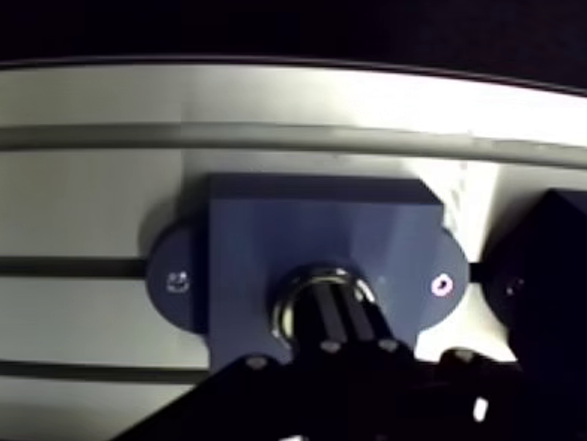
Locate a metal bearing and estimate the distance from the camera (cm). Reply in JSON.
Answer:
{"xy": [299, 286], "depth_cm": 17.8}

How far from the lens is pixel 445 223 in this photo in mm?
211

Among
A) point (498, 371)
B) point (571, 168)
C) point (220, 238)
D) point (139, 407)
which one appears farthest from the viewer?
point (139, 407)

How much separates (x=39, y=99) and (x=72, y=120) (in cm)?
1.4

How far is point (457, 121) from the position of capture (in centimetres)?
19.4

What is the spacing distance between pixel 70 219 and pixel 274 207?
2.94 inches

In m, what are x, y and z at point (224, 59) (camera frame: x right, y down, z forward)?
(-0.021, -0.052, 0.180)

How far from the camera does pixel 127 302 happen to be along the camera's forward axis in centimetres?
20.9

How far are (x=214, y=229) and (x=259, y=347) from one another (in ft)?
0.151

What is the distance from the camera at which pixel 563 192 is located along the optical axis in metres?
0.206

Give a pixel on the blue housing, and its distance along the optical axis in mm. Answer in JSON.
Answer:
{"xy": [251, 233], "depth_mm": 178}

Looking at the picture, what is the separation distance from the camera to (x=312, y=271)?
182 millimetres

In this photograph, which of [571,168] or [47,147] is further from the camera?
[571,168]

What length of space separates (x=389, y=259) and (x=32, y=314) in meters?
0.137

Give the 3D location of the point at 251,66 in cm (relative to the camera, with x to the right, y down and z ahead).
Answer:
(-1.3, -4.9, 18.0)

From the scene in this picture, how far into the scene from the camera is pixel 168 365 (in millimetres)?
222

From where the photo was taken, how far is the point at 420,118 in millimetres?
192

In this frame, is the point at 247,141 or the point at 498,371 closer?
the point at 498,371

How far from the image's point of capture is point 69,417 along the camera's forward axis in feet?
0.750
